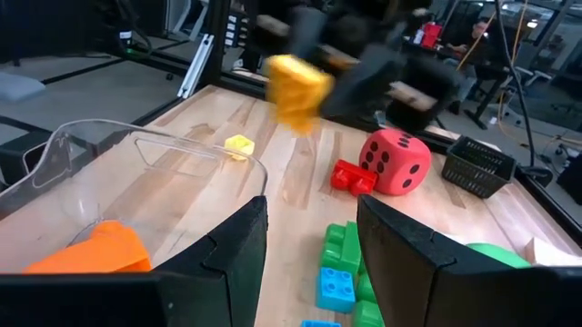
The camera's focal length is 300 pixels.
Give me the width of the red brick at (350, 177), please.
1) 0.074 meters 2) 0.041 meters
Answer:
2) 0.041 meters
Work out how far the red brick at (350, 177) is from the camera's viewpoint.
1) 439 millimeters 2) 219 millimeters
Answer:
1) 439 millimeters
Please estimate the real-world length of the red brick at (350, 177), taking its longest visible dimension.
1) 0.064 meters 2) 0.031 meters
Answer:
1) 0.064 meters
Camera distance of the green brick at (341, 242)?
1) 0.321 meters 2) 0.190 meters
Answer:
1) 0.321 meters
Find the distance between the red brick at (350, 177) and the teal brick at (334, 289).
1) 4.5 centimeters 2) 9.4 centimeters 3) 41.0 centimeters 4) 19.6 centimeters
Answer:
4) 19.6 centimeters
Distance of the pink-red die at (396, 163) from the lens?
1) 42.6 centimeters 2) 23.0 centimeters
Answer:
1) 42.6 centimeters
